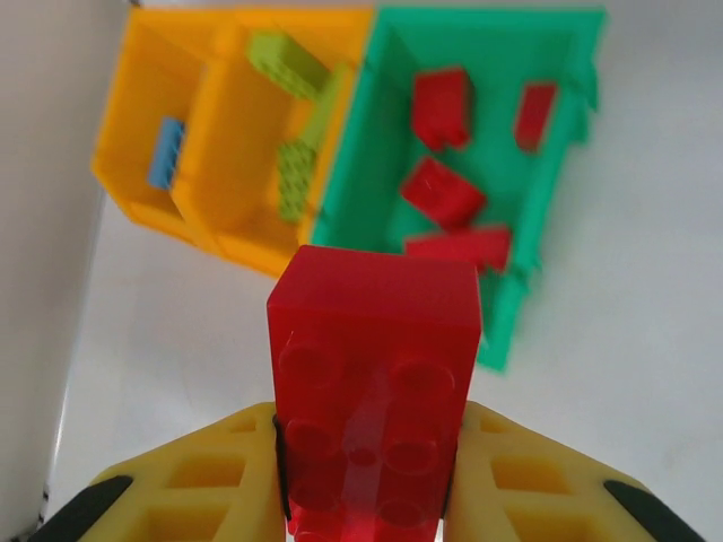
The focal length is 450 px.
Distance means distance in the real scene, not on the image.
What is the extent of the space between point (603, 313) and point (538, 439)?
0.21 metres

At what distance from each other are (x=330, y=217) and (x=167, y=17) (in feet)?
0.77

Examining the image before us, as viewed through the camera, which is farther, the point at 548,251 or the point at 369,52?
the point at 548,251

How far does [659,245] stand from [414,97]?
169 millimetres

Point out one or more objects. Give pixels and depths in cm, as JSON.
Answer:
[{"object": "red lego", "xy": [374, 374], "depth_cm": 6.7}, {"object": "green container", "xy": [496, 339], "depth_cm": 22.7}]

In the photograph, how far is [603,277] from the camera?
0.26 meters

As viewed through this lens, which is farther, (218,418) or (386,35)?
(218,418)

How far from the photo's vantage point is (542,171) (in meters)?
0.20

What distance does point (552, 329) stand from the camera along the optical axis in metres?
0.27

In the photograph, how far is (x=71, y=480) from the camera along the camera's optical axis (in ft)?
1.60

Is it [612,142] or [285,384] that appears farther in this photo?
[612,142]

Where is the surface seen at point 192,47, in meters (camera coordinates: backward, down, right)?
(-0.388, -0.197, -0.147)

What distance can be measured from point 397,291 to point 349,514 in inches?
1.81

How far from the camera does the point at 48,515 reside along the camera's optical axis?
50.4 cm

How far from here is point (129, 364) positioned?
0.46 metres

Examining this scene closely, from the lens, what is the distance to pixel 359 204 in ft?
0.91

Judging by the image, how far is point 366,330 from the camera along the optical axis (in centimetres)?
6.4

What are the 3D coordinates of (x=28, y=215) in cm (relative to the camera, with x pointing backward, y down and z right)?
(-51.4, -6.6, -38.7)
